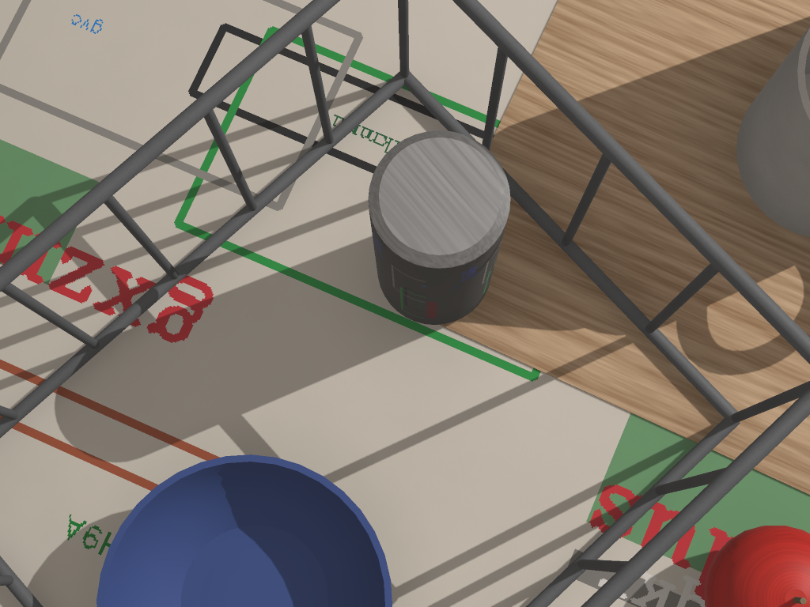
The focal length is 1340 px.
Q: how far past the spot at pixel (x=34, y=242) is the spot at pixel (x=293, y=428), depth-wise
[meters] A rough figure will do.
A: 0.14
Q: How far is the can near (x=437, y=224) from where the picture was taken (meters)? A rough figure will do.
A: 0.49
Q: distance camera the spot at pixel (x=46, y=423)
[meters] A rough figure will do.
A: 0.62
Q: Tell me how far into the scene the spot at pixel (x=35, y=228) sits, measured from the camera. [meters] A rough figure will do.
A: 0.63
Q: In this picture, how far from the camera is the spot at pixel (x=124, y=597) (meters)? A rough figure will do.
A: 0.57
